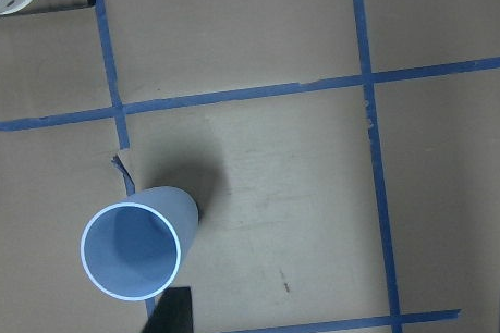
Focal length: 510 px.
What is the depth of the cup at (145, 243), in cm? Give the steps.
True size ≈ 10.1 cm
Opposite edges: (86, 271), (197, 220)
Apparent size = √((197 − 86)² + (271 − 220)²) = 122 px
Distance from the camera = focal length × true size / apparent size = 510 × 10.1 / 122 = 42.2 cm
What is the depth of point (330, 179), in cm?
48.4
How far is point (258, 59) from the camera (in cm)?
47.4
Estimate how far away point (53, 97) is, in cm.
48.7
